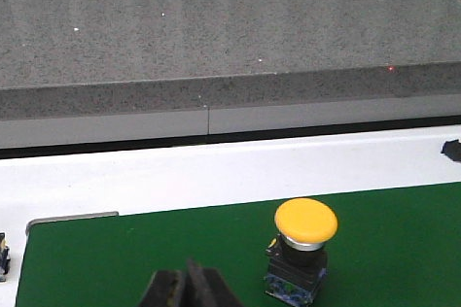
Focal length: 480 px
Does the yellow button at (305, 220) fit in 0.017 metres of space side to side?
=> Nope
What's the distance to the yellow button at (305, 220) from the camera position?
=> 31.0 centimetres
